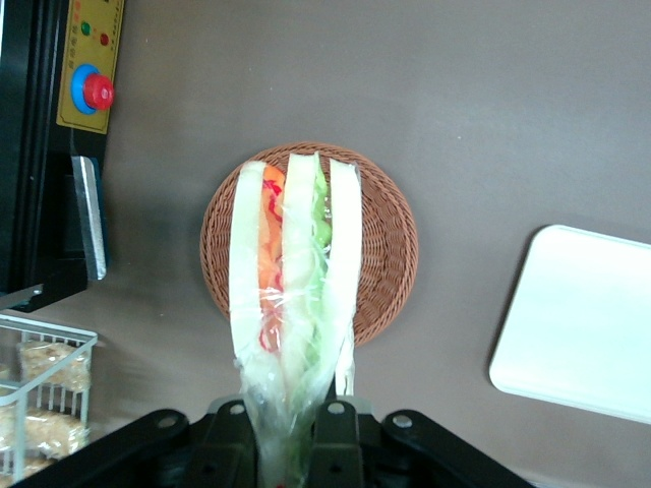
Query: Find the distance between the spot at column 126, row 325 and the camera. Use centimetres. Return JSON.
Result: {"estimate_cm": 62.3}
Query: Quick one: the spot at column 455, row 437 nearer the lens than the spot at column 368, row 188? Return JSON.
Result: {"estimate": true}
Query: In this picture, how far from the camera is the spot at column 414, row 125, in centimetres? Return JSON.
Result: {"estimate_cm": 54.2}
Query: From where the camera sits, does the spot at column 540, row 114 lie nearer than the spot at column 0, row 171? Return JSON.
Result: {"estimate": false}
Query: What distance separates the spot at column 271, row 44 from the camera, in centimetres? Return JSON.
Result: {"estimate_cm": 52.9}
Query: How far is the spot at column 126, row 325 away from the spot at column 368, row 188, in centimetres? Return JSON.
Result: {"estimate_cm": 43.6}
